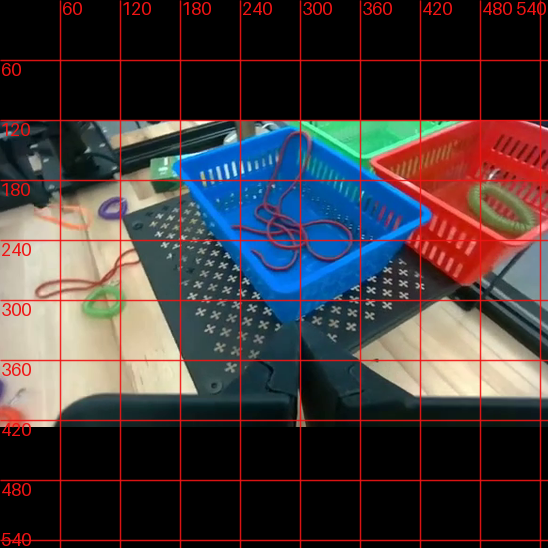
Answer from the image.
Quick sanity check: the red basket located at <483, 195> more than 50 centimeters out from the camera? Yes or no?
No
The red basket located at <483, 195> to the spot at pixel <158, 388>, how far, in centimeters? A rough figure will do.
36 centimeters
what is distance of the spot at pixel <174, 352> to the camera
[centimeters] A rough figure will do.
34 centimeters
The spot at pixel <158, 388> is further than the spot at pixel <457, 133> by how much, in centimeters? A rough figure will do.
5 centimeters
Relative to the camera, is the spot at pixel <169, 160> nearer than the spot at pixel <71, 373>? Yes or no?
No
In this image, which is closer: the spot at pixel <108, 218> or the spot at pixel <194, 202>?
The spot at pixel <194, 202>
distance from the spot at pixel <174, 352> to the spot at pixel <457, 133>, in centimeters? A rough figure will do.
35 centimeters
